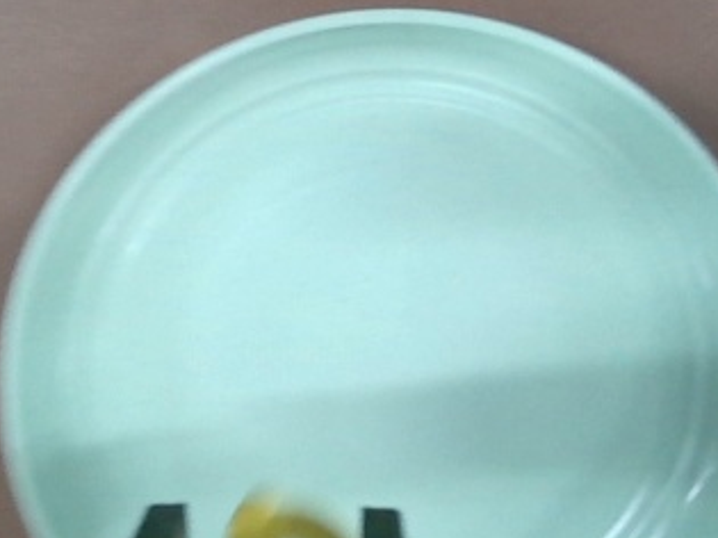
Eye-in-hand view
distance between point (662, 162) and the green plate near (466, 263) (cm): 5.5
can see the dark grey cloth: false
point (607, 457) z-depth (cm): 24.7
